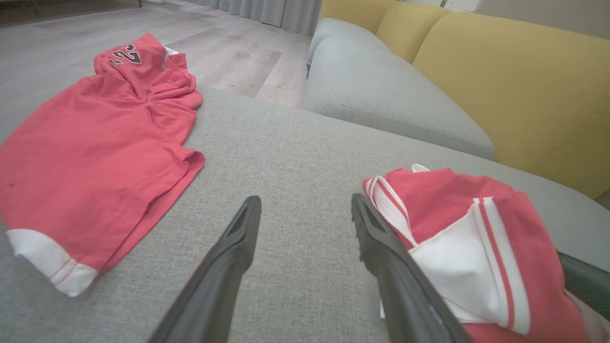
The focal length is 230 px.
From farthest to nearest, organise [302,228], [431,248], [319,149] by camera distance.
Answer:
[319,149]
[302,228]
[431,248]

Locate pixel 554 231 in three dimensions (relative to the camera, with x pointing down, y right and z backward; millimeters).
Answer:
(80, 338, -295)

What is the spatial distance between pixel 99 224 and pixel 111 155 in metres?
0.081

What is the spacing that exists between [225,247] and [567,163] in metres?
0.885

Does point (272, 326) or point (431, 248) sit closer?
point (272, 326)

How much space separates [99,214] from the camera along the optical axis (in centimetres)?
15.7

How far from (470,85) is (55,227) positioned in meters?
1.193

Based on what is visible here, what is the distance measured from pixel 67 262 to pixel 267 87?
4.784ft

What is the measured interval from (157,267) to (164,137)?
136mm

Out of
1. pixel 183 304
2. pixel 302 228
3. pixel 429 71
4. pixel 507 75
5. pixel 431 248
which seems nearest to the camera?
pixel 183 304

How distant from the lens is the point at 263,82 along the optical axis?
1.522 meters

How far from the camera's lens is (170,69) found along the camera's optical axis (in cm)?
31.6

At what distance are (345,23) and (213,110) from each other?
2.364m

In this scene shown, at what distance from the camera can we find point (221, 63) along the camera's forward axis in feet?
5.194

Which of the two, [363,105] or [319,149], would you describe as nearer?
[319,149]

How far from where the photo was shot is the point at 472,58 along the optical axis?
3.145ft

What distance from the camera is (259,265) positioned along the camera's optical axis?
0.560ft

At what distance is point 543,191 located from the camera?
40.0cm

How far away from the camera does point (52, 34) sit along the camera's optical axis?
1.315 m

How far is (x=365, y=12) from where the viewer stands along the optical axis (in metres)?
2.402

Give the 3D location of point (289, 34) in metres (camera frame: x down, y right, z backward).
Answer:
(-1.756, -0.194, -3.039)

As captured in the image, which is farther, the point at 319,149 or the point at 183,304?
the point at 319,149

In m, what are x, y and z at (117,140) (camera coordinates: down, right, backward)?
(-0.029, -0.175, -0.215)
